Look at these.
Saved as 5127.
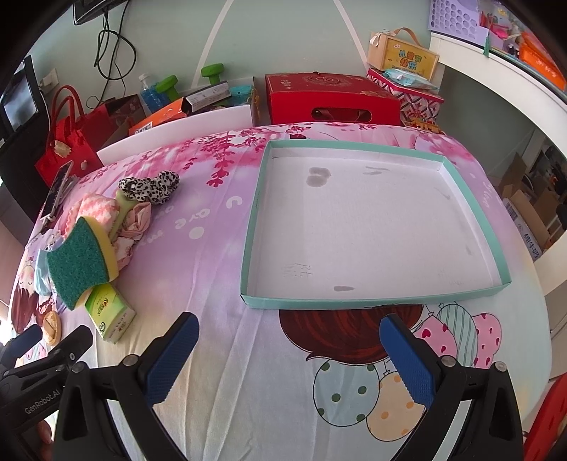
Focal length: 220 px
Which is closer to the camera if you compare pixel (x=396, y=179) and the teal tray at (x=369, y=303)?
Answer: In the depth comparison of pixel (x=396, y=179) and the teal tray at (x=369, y=303), the closer one is the teal tray at (x=369, y=303).
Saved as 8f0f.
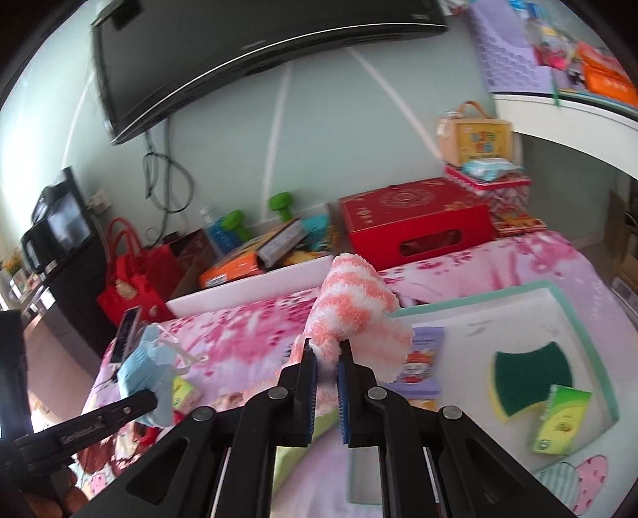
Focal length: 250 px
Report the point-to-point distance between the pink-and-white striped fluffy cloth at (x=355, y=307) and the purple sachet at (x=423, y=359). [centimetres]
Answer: The direct distance between the pink-and-white striped fluffy cloth at (x=355, y=307) and the purple sachet at (x=423, y=359) works out to 16.7 cm.
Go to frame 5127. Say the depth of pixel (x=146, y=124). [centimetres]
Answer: As far as I can tell, pixel (x=146, y=124) is 37.7 cm from the camera.
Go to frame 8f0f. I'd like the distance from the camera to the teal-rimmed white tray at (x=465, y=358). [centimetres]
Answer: Relative to the camera, the teal-rimmed white tray at (x=465, y=358) sits at a depth of 24.4 cm.
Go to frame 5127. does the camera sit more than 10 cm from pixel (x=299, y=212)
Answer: yes
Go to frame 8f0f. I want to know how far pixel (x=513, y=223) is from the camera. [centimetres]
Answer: As far as I can tell, pixel (x=513, y=223) is 45.8 cm from the camera.
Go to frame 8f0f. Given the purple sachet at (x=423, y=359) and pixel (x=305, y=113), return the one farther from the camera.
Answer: Of the purple sachet at (x=423, y=359) and pixel (x=305, y=113), the one farther from the camera is pixel (x=305, y=113).
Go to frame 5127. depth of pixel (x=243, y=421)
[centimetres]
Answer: The picture puts pixel (x=243, y=421) at a depth of 13.4 cm.
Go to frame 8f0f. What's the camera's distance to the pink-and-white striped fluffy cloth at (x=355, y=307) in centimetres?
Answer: The z-distance from the camera to the pink-and-white striped fluffy cloth at (x=355, y=307) is 12.6 cm.
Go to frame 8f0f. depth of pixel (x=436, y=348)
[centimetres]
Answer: As far as I can tell, pixel (x=436, y=348) is 25.9 cm from the camera.
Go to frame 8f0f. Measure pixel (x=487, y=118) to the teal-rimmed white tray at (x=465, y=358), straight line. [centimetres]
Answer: As the crow flies, pixel (x=487, y=118) to the teal-rimmed white tray at (x=465, y=358) is 68.1 cm.
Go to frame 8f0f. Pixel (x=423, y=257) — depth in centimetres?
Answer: From where the picture was taken, pixel (x=423, y=257) is about 48.0 cm away.
